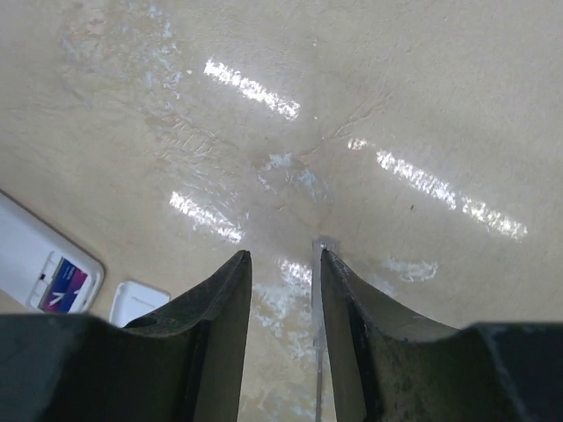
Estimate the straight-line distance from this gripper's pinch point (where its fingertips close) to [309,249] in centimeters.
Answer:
6.5

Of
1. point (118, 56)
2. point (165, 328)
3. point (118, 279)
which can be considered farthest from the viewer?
point (118, 279)

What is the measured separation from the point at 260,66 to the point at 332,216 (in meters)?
0.098

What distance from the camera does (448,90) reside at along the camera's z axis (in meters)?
0.187

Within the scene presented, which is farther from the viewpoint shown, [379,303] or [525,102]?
[525,102]

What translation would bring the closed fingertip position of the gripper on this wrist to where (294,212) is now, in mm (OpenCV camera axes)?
(5, -20, 62)

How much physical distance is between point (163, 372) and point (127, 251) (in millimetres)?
205

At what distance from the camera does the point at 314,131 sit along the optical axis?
0.664 feet

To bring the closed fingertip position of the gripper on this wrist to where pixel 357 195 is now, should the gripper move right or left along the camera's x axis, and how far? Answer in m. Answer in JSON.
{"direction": "right", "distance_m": 0.042}

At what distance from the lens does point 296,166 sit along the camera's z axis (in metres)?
0.207

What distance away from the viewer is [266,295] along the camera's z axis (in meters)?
0.222

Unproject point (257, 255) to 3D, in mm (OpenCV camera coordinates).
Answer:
(-20, 25, 219)

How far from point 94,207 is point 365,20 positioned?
0.680 ft

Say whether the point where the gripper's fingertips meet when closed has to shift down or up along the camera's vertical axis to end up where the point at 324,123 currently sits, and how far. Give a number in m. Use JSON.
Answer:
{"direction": "up", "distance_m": 0.072}

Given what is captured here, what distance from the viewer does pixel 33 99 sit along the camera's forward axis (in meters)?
0.230

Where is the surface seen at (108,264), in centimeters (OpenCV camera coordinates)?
(-12.5, 3.3, 23.8)

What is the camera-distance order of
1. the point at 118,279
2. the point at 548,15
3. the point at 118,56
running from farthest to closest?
the point at 118,279
the point at 118,56
the point at 548,15

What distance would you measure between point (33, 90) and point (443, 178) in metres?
0.268

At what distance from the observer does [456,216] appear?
0.196 meters

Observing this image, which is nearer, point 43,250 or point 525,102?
point 525,102

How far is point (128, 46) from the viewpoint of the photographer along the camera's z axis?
21.4cm

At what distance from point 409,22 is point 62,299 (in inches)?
10.84

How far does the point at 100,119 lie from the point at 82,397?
0.229 m

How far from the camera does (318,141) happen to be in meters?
0.203

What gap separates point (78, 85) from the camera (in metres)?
0.224

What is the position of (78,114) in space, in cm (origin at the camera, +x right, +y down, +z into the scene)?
(-13.9, -6.7, 22.6)
